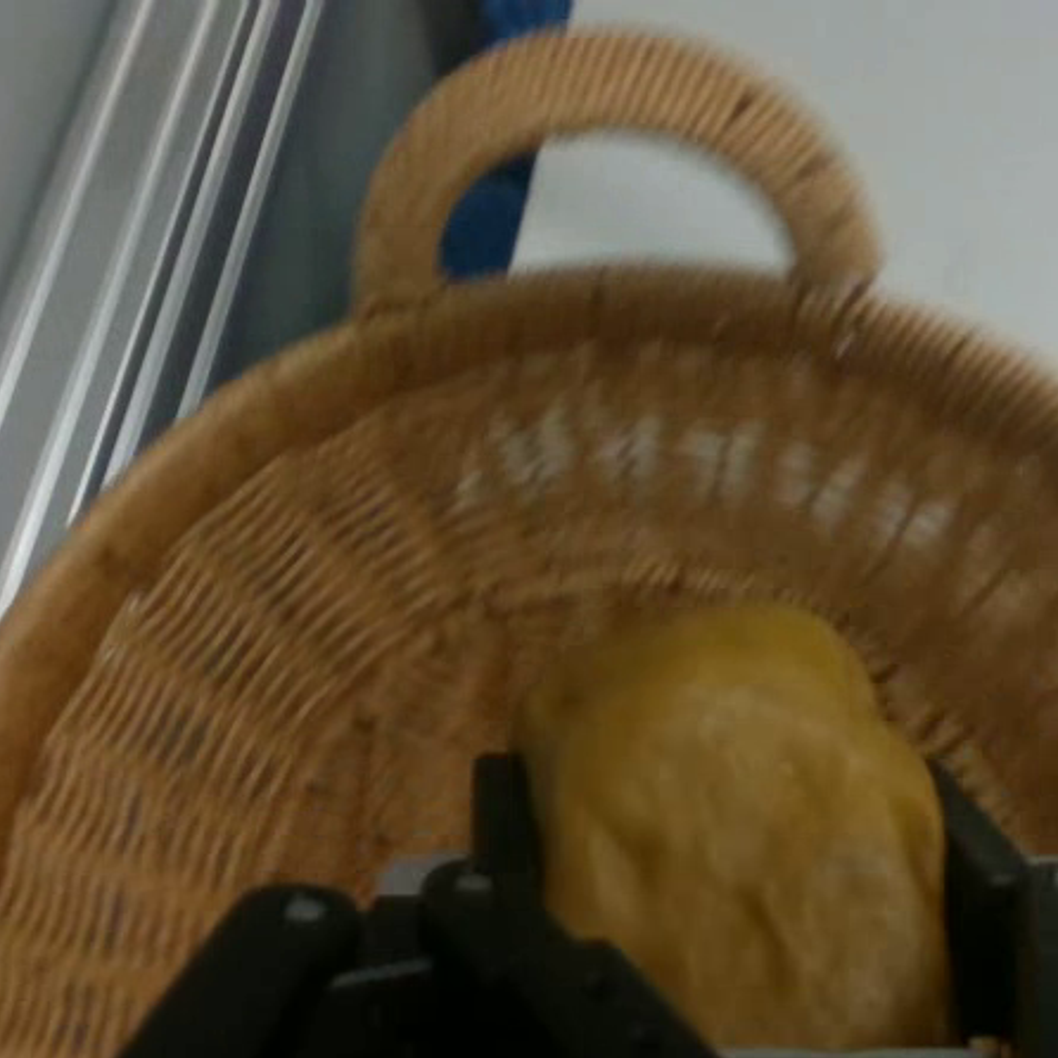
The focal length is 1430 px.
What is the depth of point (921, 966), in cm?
14.3
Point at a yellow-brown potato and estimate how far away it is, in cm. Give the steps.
Position in the image: (741, 824)
Opposite edges: (545, 841), (940, 819)
Size in the image = √((940 - 545)² + (841 - 819)²) = 396 px
Real size ≈ 4.2 cm
Depth = focal length × real size / size in the image = 1430 × 4.2 / 396 = 15.2 cm
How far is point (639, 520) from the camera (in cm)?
33.6
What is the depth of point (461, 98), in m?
0.285
